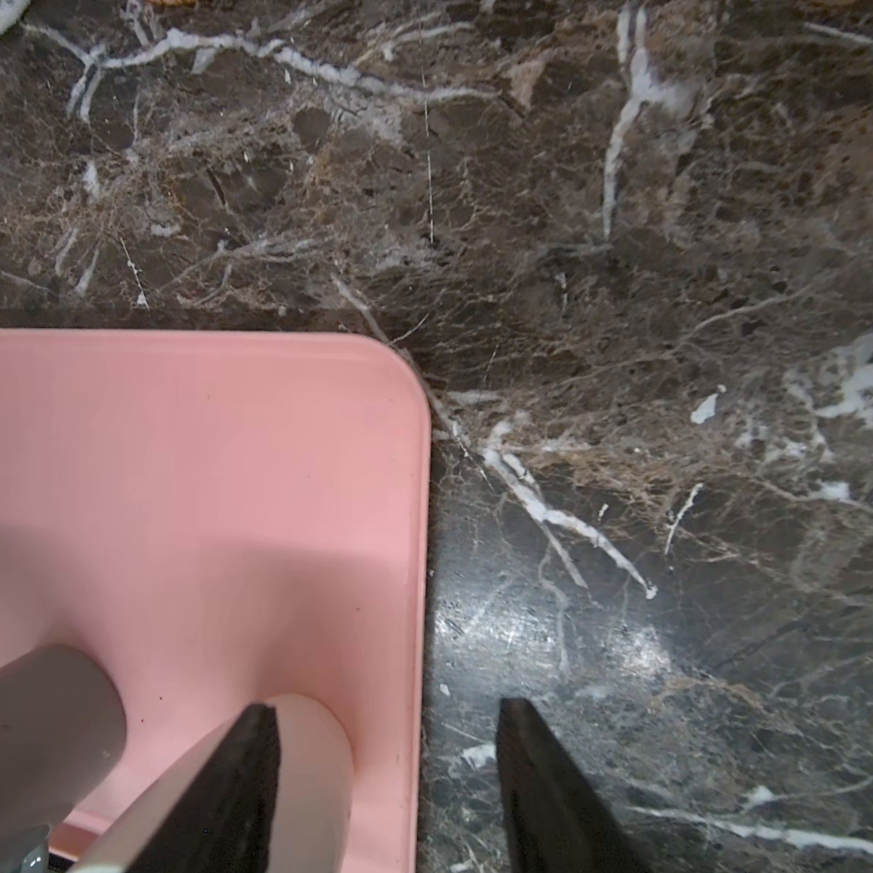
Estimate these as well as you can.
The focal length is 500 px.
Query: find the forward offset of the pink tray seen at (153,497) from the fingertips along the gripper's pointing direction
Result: 14.9 cm.
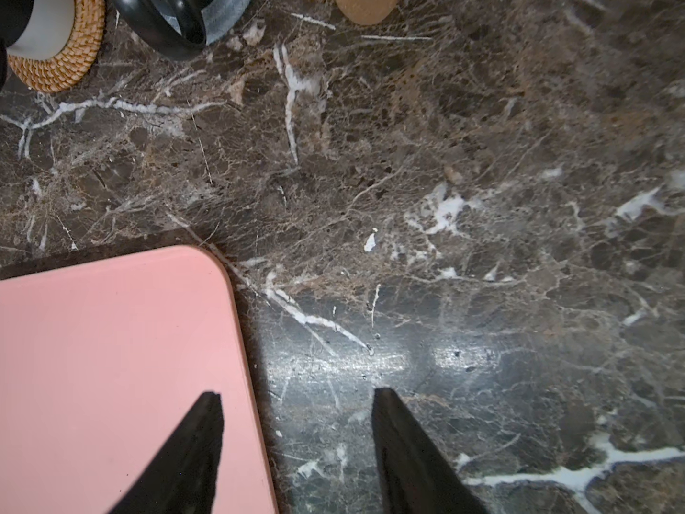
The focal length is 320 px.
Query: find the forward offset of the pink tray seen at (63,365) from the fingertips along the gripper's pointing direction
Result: 14.2 cm.
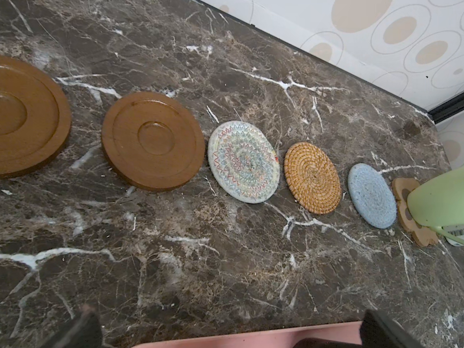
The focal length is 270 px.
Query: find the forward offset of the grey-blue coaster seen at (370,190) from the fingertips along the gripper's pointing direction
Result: 32.4 cm.
